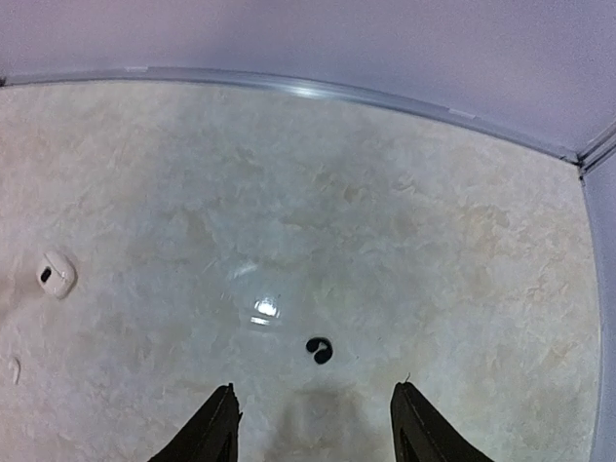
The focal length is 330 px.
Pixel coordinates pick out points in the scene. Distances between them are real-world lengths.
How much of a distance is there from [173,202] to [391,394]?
31.1 cm

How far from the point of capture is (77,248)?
12.97 inches

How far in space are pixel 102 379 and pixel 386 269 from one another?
1.071ft

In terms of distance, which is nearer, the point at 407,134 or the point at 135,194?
the point at 135,194

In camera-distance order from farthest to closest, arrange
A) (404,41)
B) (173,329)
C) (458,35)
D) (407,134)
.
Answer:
(407,134) → (404,41) → (458,35) → (173,329)

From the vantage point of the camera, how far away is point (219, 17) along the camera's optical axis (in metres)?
0.360

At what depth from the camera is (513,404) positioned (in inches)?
11.51

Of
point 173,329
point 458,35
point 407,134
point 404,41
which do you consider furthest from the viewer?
point 407,134

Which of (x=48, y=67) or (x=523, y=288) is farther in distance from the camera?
(x=48, y=67)

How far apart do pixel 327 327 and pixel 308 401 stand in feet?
0.250

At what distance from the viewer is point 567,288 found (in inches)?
13.65

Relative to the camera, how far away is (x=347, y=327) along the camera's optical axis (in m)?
0.320

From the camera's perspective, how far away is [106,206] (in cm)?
35.1

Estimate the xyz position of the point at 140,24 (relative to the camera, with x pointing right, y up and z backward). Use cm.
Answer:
(-23.9, 29.4, -37.1)

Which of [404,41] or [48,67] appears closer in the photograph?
[404,41]

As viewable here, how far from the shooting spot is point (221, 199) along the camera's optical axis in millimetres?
362

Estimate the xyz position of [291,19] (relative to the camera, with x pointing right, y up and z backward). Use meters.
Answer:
(-0.020, 0.263, -0.357)

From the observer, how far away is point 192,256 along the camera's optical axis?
336mm

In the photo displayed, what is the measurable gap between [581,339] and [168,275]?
52.0cm

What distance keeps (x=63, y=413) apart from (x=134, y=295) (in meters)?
0.167

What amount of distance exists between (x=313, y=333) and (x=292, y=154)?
206 millimetres

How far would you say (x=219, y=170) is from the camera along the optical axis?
376 millimetres

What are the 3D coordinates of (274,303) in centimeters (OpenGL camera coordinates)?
(-3.3, -7.2, -32.4)
